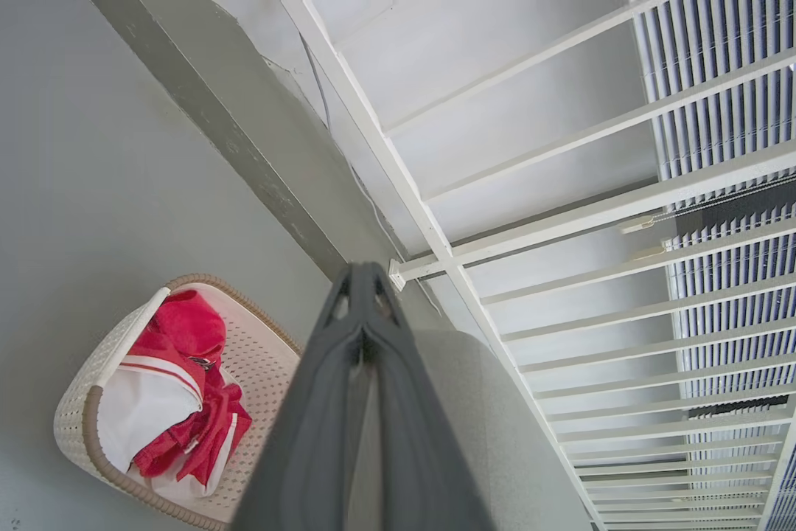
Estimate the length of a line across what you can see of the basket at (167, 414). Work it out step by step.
True span: about 22.6 cm
Edges: (128, 493), (231, 287)
Span in the image = sqrt((231 - 128)^2 + (493 - 287)^2) = 230 px
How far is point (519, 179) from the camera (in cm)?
103.1
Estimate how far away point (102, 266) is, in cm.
46.1
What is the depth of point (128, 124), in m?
0.556
